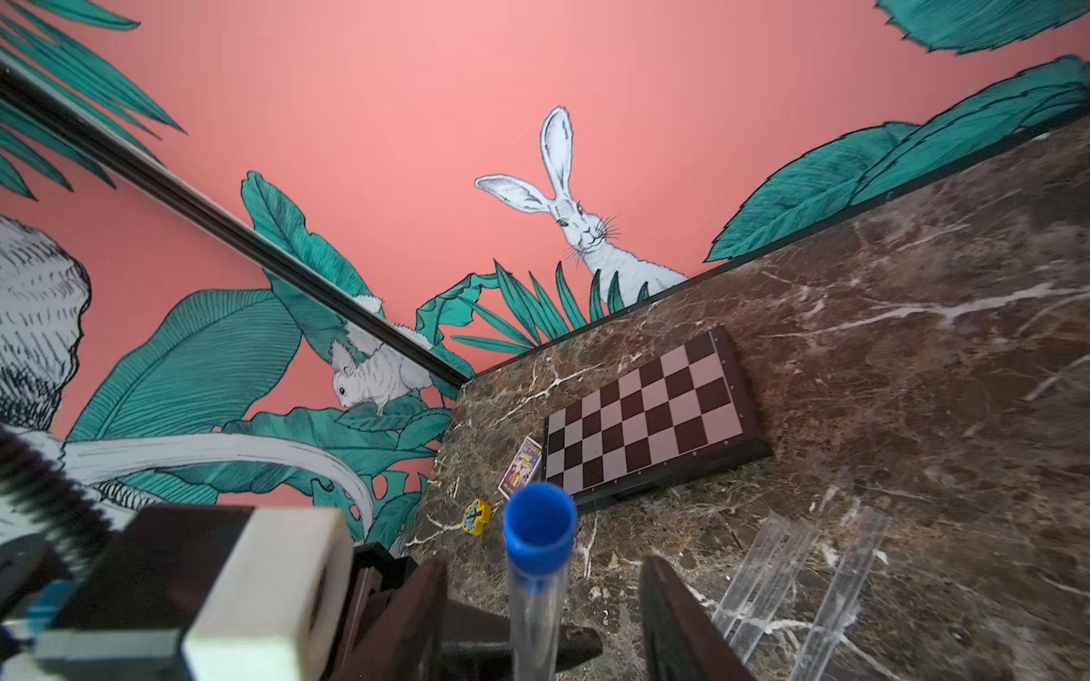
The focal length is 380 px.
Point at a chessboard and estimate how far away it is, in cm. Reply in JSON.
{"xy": [667, 427], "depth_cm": 41.6}
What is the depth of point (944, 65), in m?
0.344
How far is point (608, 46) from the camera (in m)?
0.396
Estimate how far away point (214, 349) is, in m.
0.670
